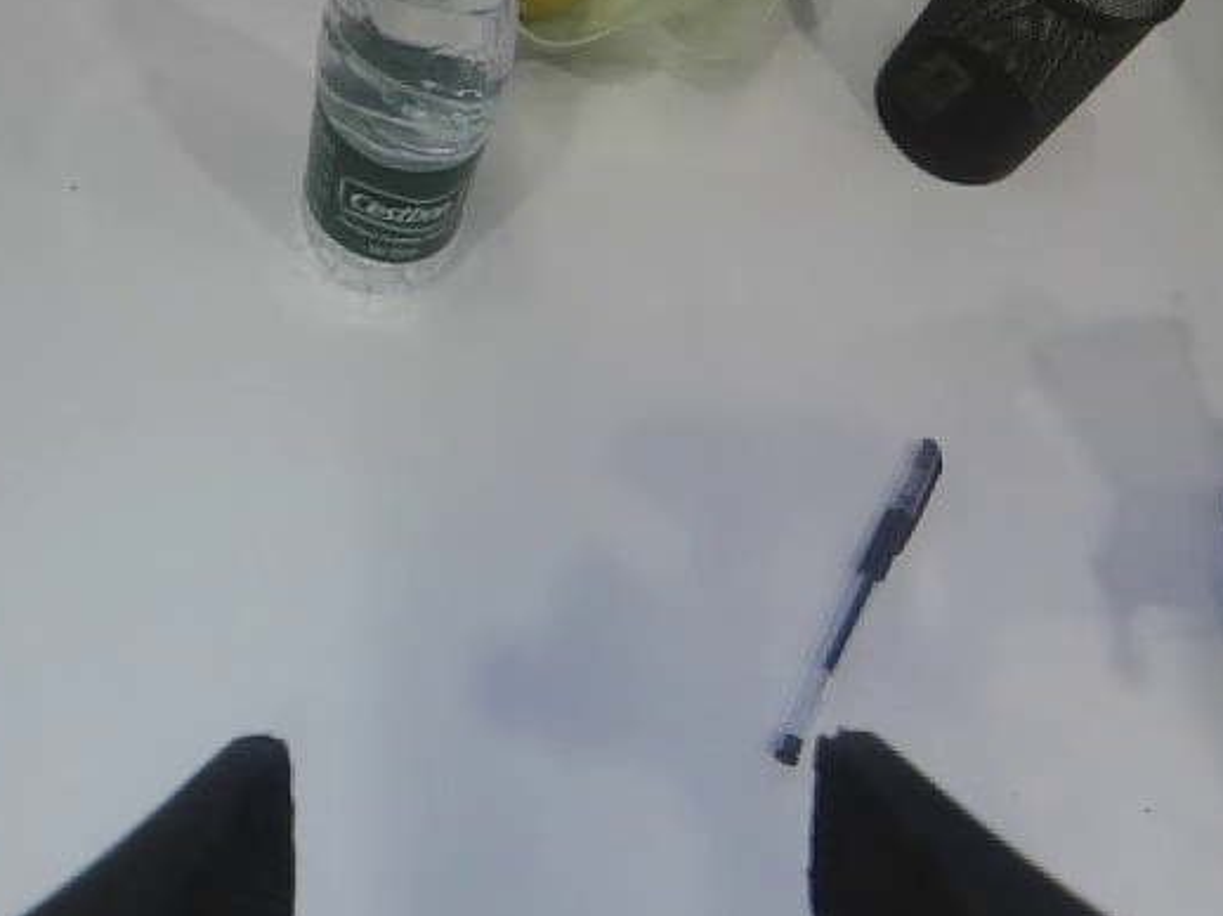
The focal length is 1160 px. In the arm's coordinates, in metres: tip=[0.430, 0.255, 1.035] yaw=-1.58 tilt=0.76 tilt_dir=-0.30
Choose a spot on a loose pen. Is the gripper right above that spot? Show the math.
Loose pen: at (862, 598)
Going straight down, the gripper lands at: (318, 902)
Offset right in the image ~ 0.195 m
Offset up in the image ~ 0.112 m
Image right, in the arm's axes = (cos(yaw), sin(yaw)) = (cos(-1.58), sin(-1.58)) = (-0.009, -1.000)
Image up, in the arm's axes = (-sin(yaw), cos(yaw)) = (1.000, -0.009)
Move = offset right * image right + offset up * image up = 0.195 * (-0.009, -1.000) + 0.112 * (1.000, -0.009) = (0.110, -0.196) m
Target = tip + move = (0.430, 0.255) + (0.110, -0.196) = (0.540, 0.059) m
Length of the move = sqrt(0.110**2 + (-0.196)**2) = 0.225 m
Lined up (within 0.02 m)? 0.225 >= 0.02, so no
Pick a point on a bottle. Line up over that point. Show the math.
Bottle: at (397, 126)
Going straight down, the gripper lands at: (318, 902)
Offset right in the image ~ -0.001 m
Offset up in the image ~ 0.220 m
Image right, in the arm's axes = (cos(yaw), sin(yaw)) = (cos(-1.58), sin(-1.58)) = (-0.009, -1.000)
Image up, in the arm's axes = (-sin(yaw), cos(yaw)) = (1.000, -0.009)
Move = offset right * image right + offset up * image up = -0.001 * (-0.009, -1.000) + 0.220 * (1.000, -0.009) = (0.220, -0.001) m
Target = tip + move = (0.430, 0.255) + (0.220, -0.001) = (0.650, 0.254) m
Length of the move = sqrt(0.220**2 + (-0.001)**2) = 0.220 m
Lined up before moving (within 0.02 m)? 0.220 >= 0.02, so no
